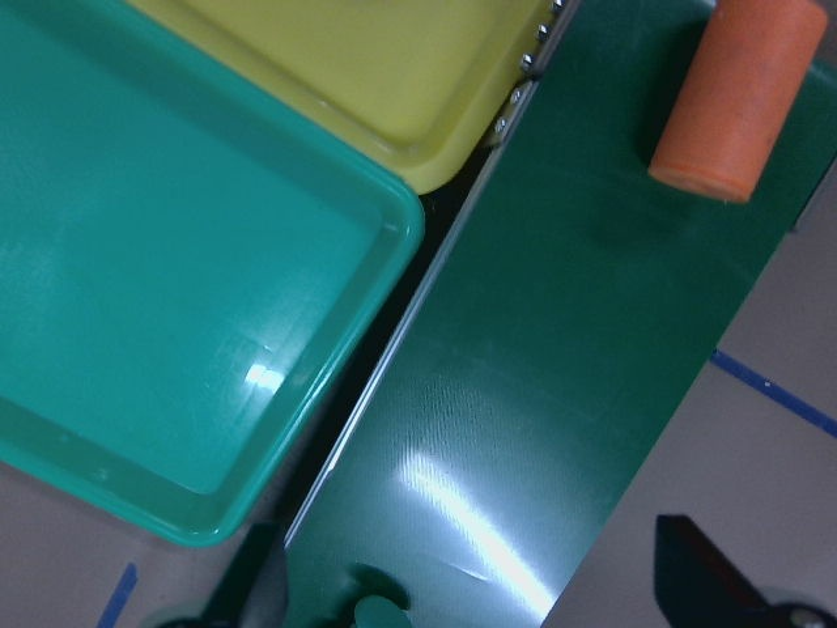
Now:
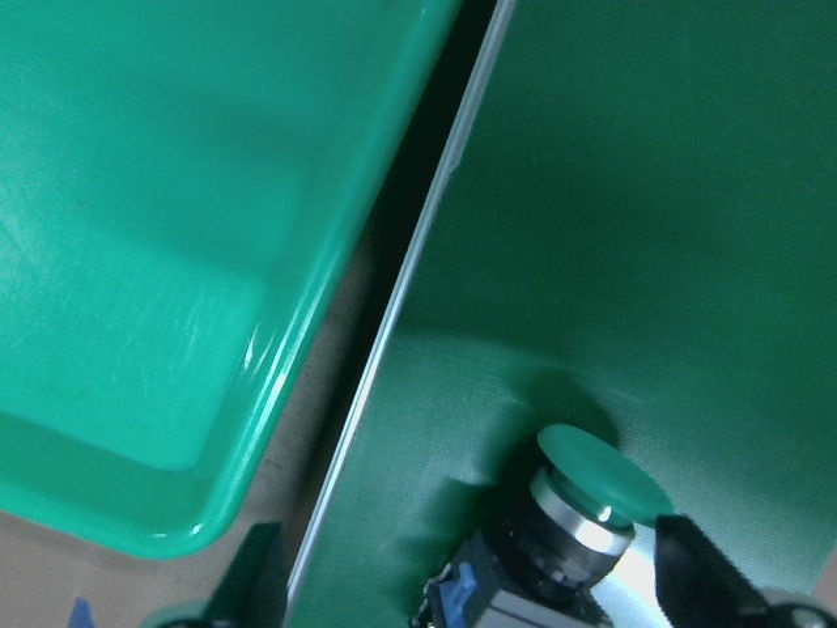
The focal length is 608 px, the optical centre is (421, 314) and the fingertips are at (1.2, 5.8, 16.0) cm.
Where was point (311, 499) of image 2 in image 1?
[285, 519]
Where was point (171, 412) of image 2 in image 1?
[206, 460]
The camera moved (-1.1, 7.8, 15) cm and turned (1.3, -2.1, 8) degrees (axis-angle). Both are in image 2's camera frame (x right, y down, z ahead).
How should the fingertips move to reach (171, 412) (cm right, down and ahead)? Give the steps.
Match in image 1: (206, 460)
Lens distortion: small
Without the rotation = (206, 460) rotated by (-1.3, 2.1, -8) degrees = (253, 500)
Disparity in y = 500 - 412 = 88 px
Pixels from centre = 500 - 314 = 186 px
Depth = (focal length * move down - pixels from centre * move ahead) / disparity = (608 * 7.8 - 186 * 15) / 88 = (4742.4 - 2790) / 88 = 1952.4 / 88 = 22.2 cm
Right of the camera = (x - centre x) * depth / focal length = (171 - 421) * 22.2 / 608 = -9.1 cm
Down from the camera = (y - centre y) * depth / focal length = (412 - 314) * 22.2 / 608 = 3.6 cm
Offset = (right, down, depth) - fingertips = (-9.1, 3.6, 22.2) - (1.2, 5.8, 16.0) = (-10.3, -2.2, 6.2) cm
Between the fingers? no
